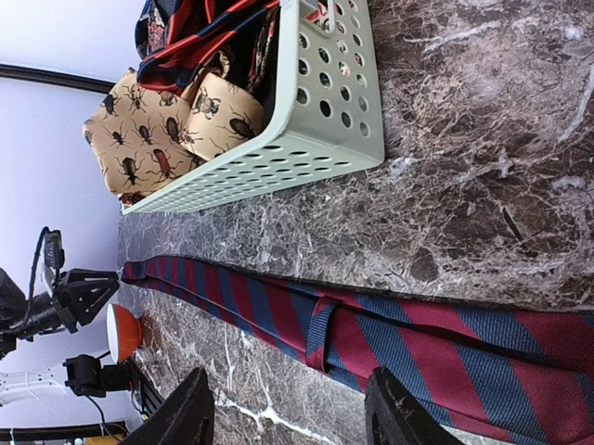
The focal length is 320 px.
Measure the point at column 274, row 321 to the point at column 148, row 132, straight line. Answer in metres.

~0.159 m

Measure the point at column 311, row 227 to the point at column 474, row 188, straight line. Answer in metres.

~0.110 m

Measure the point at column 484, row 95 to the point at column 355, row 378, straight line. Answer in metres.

~0.165 m

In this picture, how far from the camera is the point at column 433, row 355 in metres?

~0.128 m

